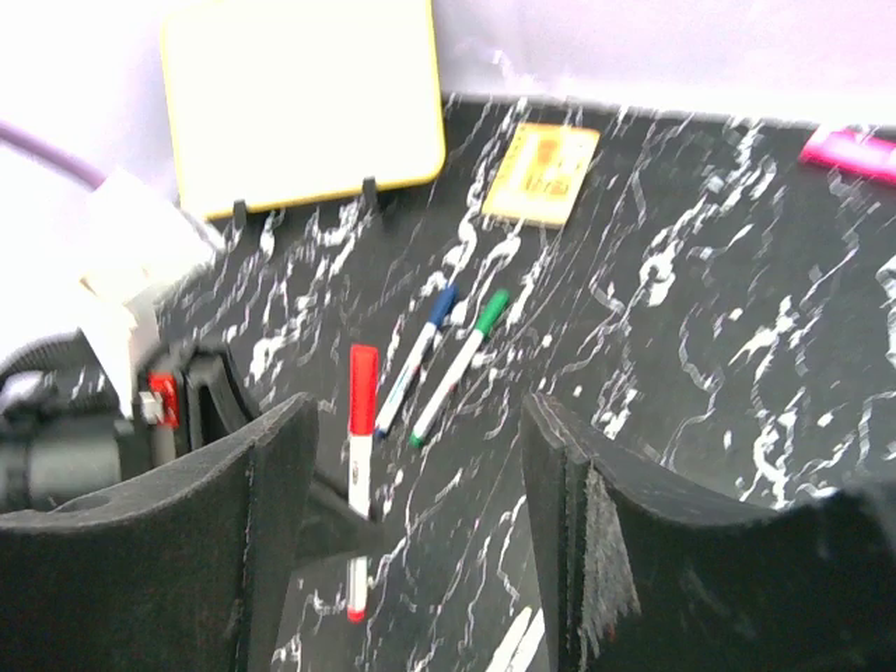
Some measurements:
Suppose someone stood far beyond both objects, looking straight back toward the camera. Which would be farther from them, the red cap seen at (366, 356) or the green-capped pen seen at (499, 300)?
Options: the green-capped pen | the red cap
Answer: the red cap
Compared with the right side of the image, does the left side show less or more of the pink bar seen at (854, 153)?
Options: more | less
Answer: less
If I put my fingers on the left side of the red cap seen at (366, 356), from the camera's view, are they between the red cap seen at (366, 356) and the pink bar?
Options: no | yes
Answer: no
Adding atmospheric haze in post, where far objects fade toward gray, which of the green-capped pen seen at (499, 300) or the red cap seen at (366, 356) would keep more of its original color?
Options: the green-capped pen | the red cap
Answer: the red cap
